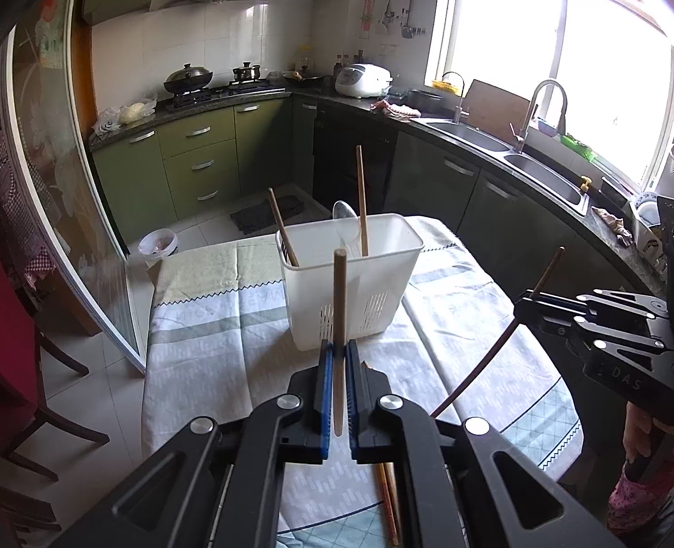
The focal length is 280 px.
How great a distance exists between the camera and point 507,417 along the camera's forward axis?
28.6cm

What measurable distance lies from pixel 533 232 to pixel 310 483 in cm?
93.0

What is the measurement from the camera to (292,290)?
254mm

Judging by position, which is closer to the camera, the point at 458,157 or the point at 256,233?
the point at 458,157

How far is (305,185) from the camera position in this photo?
6.023ft

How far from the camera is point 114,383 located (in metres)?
0.868

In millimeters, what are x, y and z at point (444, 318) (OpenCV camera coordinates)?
(166, 69, 401)

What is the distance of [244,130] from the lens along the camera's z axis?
1.458 metres

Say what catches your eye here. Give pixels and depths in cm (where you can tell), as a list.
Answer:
- table (215, 346): 33.9 cm
- light wooden chopstick (339, 310)
- clear spoon (345, 221)
- white utensil basket (353, 279): 26.7 cm

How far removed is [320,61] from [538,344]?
7.458ft

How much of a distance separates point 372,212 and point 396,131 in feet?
1.542

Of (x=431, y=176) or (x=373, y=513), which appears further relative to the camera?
(x=431, y=176)

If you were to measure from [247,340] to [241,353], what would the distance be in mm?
22

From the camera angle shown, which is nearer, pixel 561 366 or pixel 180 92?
pixel 561 366

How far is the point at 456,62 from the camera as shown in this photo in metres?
1.178

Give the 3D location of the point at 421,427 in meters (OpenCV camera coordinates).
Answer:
(0.024, 0.043, 0.066)

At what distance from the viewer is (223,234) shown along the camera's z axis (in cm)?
163.6

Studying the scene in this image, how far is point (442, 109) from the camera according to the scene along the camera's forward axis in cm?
128.5
